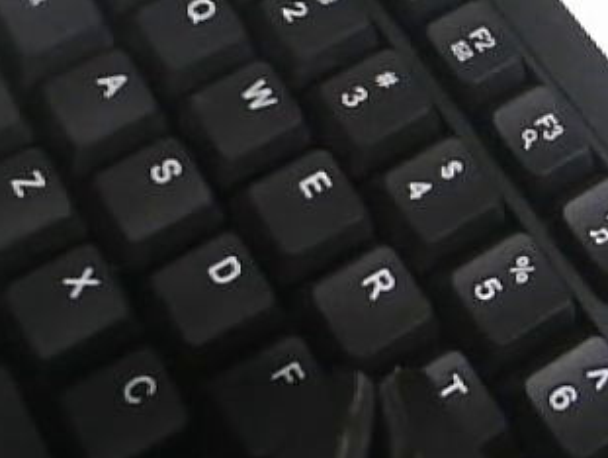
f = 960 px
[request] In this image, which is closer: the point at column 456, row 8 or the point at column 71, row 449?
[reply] point at column 71, row 449
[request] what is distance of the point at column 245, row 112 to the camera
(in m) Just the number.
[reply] 0.154
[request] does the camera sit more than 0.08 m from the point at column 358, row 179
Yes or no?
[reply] yes
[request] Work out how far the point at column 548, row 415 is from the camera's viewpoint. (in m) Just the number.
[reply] 0.134
